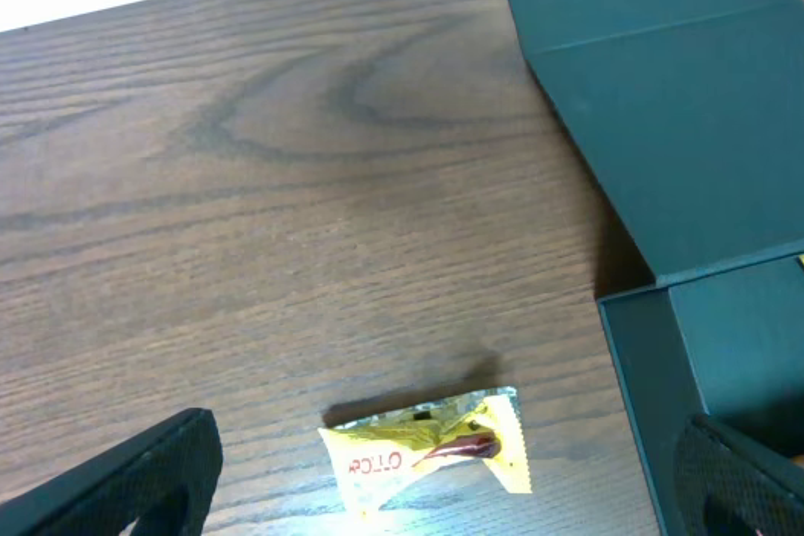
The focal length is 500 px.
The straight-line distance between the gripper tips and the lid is 267mm.
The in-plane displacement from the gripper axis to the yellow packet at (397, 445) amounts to 22mm left and 122mm down.
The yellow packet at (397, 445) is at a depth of 251mm.
